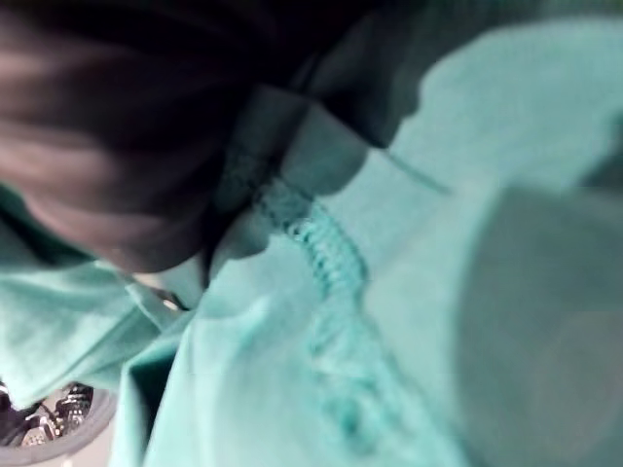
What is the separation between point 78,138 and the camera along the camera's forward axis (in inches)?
2.59

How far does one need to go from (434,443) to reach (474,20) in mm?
104

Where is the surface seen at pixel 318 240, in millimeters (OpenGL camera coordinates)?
(4, 3, -78)

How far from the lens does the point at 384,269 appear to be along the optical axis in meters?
0.072

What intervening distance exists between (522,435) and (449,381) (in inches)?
1.15

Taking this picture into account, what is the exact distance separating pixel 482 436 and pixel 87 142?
10.7 centimetres

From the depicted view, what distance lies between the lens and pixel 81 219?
0.268ft

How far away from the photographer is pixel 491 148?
0.244 ft

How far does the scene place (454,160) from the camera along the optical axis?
7.6cm

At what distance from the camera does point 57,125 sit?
62 millimetres

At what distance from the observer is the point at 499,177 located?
0.240 feet

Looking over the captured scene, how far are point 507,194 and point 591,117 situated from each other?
0.025 m

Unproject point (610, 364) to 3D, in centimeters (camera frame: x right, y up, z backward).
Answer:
(6.1, -2.3, -6.0)

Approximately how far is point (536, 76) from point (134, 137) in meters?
0.097

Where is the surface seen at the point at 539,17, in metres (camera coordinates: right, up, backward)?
(0.057, 0.057, -0.073)

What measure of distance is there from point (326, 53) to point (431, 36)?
0.092ft

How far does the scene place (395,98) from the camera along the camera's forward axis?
8.3cm

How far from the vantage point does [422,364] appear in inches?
2.31
